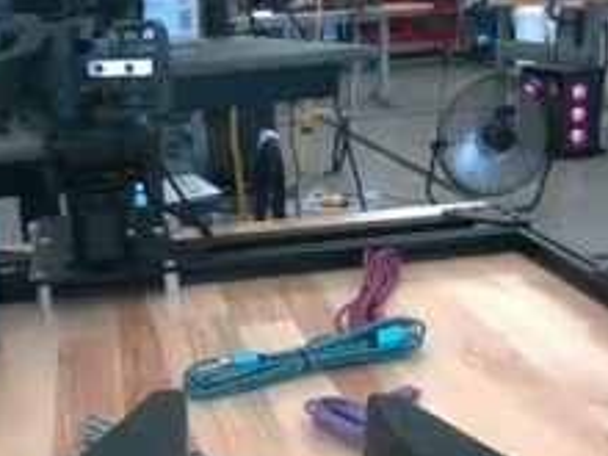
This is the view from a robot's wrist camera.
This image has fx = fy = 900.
As for the spot at pixel (x=59, y=81) and the spot at pixel (x=98, y=153), the farther away is the spot at pixel (x=98, y=153).
The camera sees the spot at pixel (x=529, y=131) at a depth of 3689 mm.
In this photo, of the spot at pixel (x=595, y=89) and the spot at pixel (x=51, y=64), the one closer to the camera is the spot at pixel (x=51, y=64).
